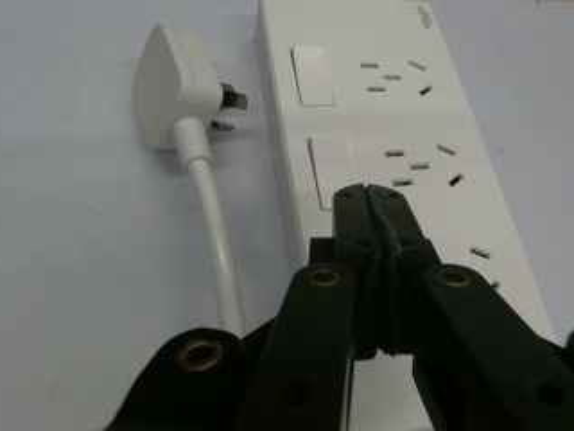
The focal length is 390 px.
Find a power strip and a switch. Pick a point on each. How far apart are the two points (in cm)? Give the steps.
Power strip: at (372, 124), depth ≈ 15.5 cm
Switch: at (309, 54), depth ≈ 16.1 cm
Offset across the image ≈ 4.0 cm
Depth offset = 16.1 − 15.5 = 0.6 cm
Distance = √(offset across the image² + depth offset²) = √(4.0² + 0.6²) = 4.0 cm
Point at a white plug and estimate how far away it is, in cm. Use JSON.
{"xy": [182, 94], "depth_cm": 12.9}
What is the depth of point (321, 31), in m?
0.169
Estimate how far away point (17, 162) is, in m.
0.142
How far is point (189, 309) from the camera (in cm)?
13.6
